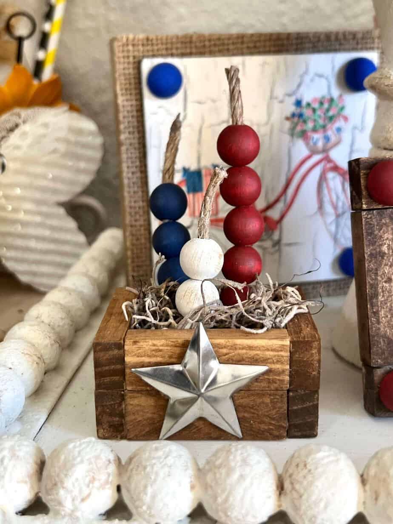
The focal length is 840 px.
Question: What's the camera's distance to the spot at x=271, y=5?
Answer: approximately 25 inches

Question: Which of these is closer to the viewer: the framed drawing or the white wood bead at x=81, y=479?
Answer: the white wood bead

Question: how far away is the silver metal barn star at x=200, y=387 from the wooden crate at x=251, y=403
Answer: approximately 1 inch

